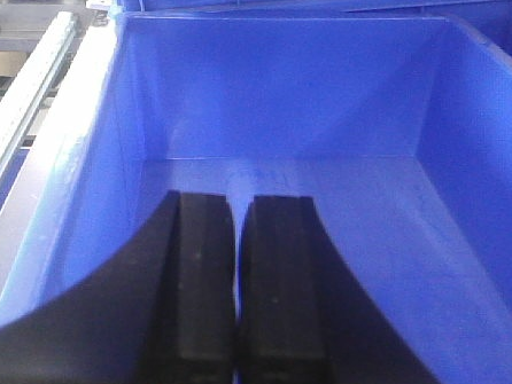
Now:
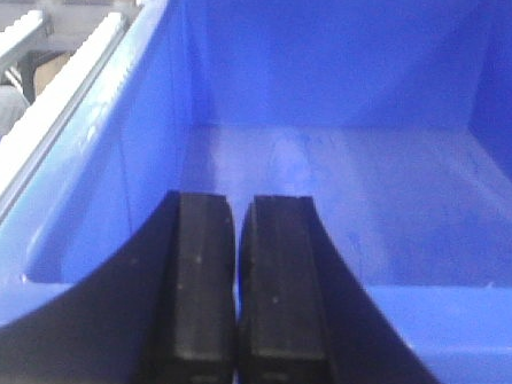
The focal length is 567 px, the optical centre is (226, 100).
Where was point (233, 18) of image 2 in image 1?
[184, 56]
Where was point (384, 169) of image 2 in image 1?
[334, 207]
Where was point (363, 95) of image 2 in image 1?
[315, 127]
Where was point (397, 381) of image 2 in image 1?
on the gripper
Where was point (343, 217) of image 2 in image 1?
hidden
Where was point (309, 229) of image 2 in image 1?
on the gripper
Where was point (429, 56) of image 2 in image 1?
[379, 90]
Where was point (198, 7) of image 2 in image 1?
[147, 46]
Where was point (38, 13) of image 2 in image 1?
out of view
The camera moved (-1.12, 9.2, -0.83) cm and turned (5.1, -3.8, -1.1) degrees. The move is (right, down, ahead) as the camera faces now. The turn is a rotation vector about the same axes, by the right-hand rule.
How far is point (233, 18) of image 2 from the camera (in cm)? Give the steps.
Same point in image 1: (184, 56)
Lens distortion: small
Without the rotation = (184, 56) rotated by (-5.1, 3.8, 1.1) degrees = (222, 106)
Disparity in y = 106 - 18 = 88 px
Pixels from centre = 106 - 100 = 6 px
Depth = (focal length * move down - pixels from centre * move ahead) / disparity = (567 * 9.2 - 6 * (-0.83)) / 88 = (5216.4 - (-4.98)) / 88 = 5221.38 / 88 = 59.3 cm
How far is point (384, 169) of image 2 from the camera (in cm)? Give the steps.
Same point in image 1: (334, 207)
Lens distortion: small
Without the rotation = (334, 207) rotated by (-5.1, 3.8, 1.1) degrees = (374, 265)
Disparity in y = 265 - 169 = 96 px
Pixels from centre = 265 - 100 = 165 px
Depth = (focal length * move down - pixels from centre * move ahead) / disparity = (567 * 9.2 - 165 * (-0.83)) / 96 = (5216.4 - (-136.95)) / 96 = 5353.35 / 96 = 55.8 cm
